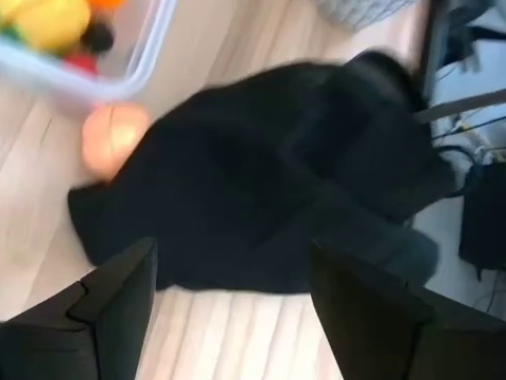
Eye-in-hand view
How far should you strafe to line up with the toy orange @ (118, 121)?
left by 7 centimeters
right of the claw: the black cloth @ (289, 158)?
yep
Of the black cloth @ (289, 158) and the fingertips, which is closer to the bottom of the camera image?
the fingertips
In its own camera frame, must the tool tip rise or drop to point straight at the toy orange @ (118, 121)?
up
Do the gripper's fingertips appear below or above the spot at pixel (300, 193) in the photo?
below
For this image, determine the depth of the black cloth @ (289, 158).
21 centimeters
